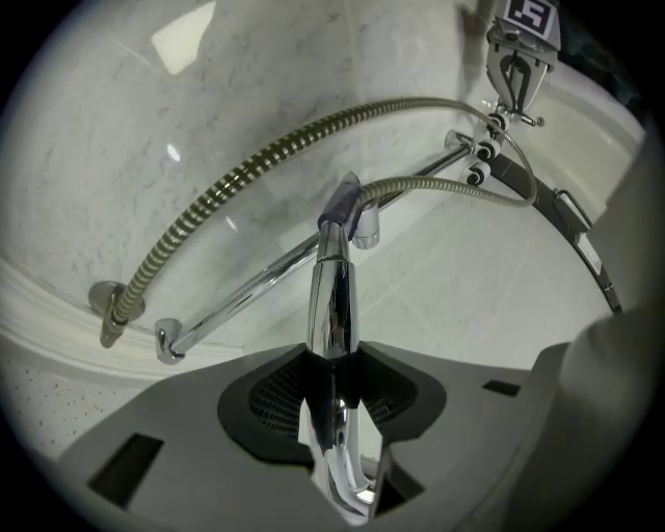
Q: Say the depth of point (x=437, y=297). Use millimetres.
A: 320 mm, roughly.
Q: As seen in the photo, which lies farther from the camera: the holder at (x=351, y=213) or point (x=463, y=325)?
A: Point (x=463, y=325) is the farther one.
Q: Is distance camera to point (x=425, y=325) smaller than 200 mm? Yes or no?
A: no
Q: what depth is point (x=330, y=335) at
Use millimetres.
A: That's 84 mm.
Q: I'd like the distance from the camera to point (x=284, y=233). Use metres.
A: 0.198 m, roughly.
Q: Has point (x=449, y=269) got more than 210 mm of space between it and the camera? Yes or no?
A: yes
